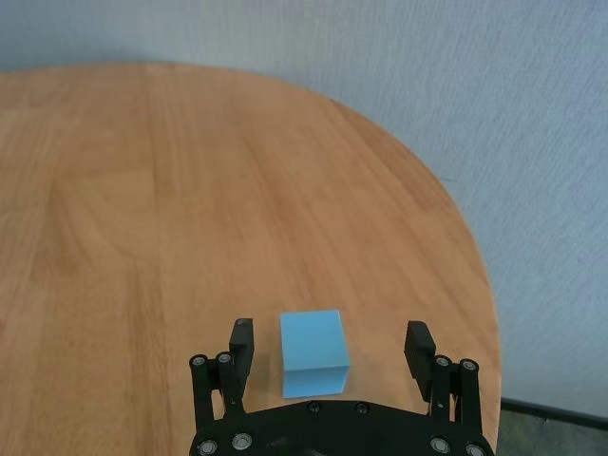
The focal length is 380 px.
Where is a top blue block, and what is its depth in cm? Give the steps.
Position in the image: (313, 339)
Edge pixels: (282, 342), (344, 338)
Apparent size = √((344 − 282)² + (342 − 338)²) = 62 px
Actual size ≈ 2.9 cm
Distance from the camera = focal length × actual size ÷ apparent size = 380 × 2.9 ÷ 62 = 17.8 cm
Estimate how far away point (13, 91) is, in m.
0.397
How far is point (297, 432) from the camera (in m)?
0.104
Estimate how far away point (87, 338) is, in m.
0.201
